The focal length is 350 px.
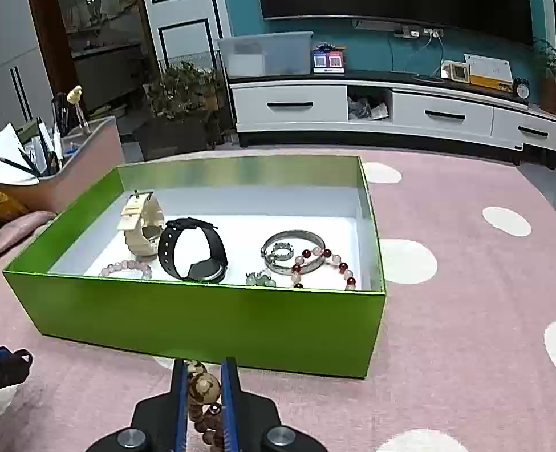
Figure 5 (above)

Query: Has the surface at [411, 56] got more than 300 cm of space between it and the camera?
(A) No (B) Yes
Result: A
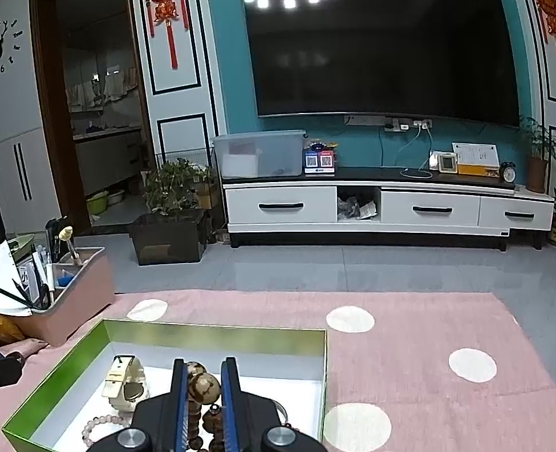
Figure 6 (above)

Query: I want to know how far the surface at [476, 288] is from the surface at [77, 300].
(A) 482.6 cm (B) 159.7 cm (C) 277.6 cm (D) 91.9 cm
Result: B
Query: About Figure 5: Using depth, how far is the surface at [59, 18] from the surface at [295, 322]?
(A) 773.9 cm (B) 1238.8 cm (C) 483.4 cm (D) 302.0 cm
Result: D
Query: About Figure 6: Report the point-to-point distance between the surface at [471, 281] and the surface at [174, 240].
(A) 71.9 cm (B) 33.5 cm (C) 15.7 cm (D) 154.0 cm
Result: D
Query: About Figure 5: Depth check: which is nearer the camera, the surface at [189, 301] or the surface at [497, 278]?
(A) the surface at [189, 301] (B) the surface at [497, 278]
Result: A
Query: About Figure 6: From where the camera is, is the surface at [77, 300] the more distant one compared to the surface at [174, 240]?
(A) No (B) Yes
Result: A
